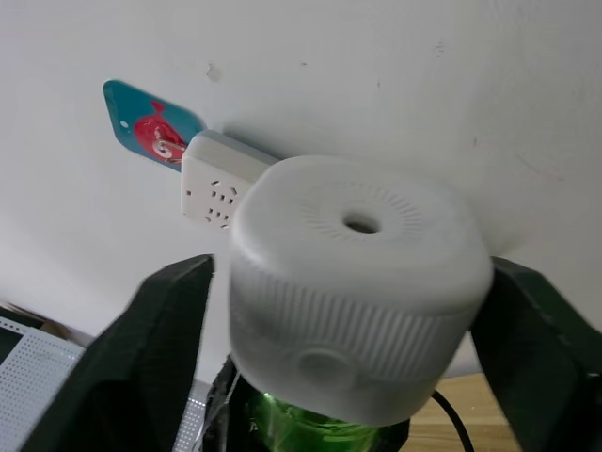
camera range to the white mosquito repellent heater:
7 cm
width of the white mosquito repellent heater:
5 cm
